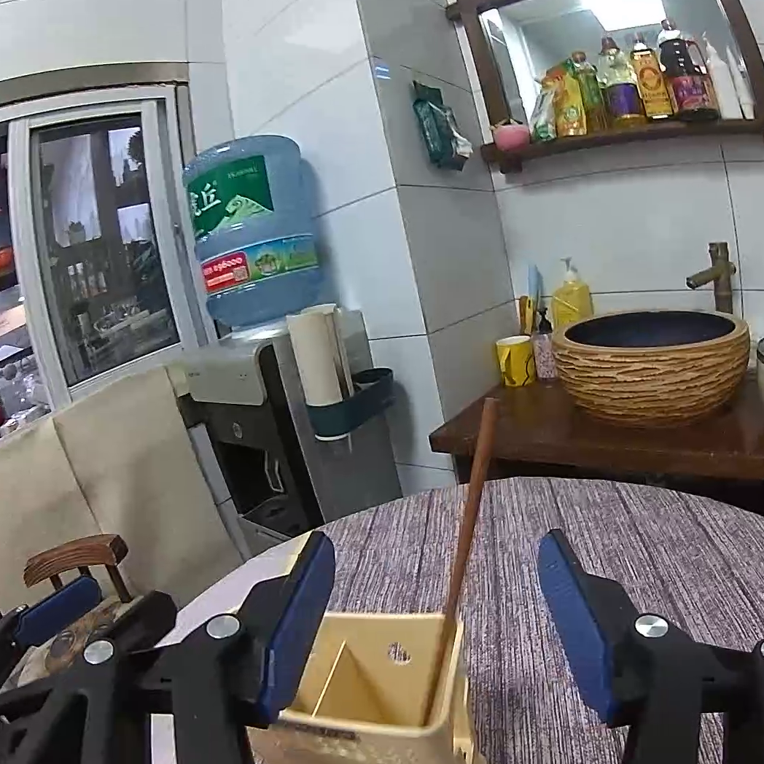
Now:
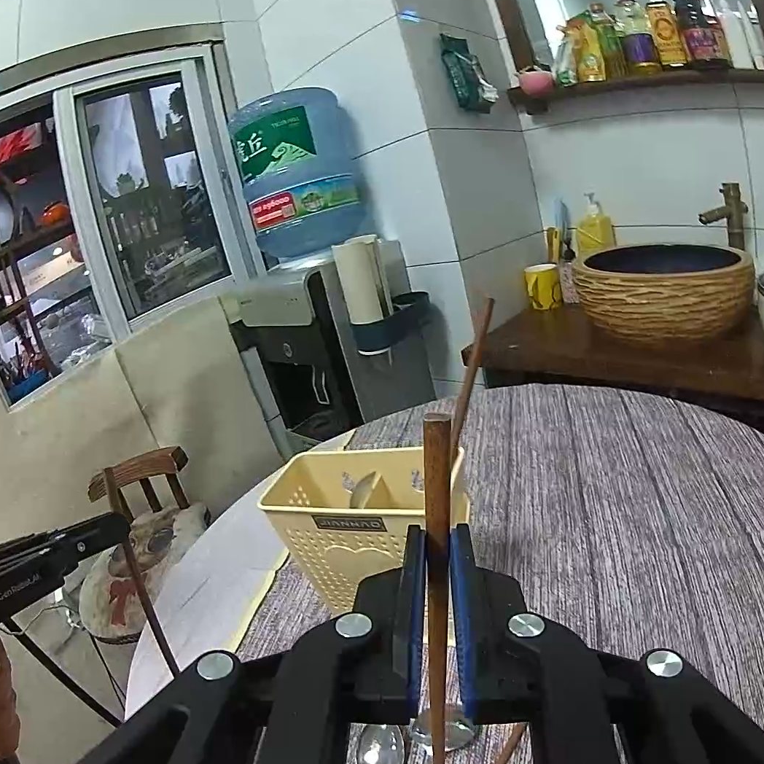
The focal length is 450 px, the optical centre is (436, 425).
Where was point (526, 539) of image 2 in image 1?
[526, 684]
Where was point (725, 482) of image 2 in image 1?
[750, 591]
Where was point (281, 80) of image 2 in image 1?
[244, 127]
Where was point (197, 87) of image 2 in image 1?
[156, 131]
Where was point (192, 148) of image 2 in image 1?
[146, 199]
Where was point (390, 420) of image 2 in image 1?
[351, 522]
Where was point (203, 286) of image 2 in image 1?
[149, 354]
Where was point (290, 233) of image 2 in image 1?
[243, 299]
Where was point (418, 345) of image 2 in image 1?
[381, 429]
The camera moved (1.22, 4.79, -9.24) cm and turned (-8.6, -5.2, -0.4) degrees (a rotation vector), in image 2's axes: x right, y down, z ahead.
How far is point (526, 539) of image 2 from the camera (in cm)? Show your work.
Same point in image 1: (526, 684)
Lens distortion: too large to triangulate
Depth by eye: about 42.4 cm
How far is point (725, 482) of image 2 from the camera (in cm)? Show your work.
Same point in image 1: (750, 591)
Lens distortion: too large to triangulate
Depth by eye: about 41.0 cm
